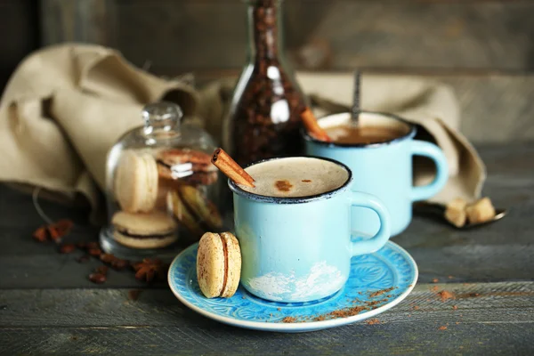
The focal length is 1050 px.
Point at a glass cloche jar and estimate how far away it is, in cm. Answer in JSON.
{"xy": [159, 187], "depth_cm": 76.7}
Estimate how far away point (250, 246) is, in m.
0.672
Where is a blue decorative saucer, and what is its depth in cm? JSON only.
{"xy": [309, 316], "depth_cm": 65.8}
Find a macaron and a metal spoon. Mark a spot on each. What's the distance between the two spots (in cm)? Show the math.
Macaron: pixel (144, 230), depth ≈ 76.6 cm
Metal spoon: pixel (441, 214), depth ≈ 83.9 cm
Difference across the image ≈ 22.9 cm
Depth difference = 83.9 - 76.6 = 7.3 cm
Straight-line distance = sqrt(difference across the image^2 + depth difference^2) = sqrt(22.9^2 + 7.3^2) = 24.0 cm
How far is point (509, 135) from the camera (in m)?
1.066
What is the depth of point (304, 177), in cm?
69.0
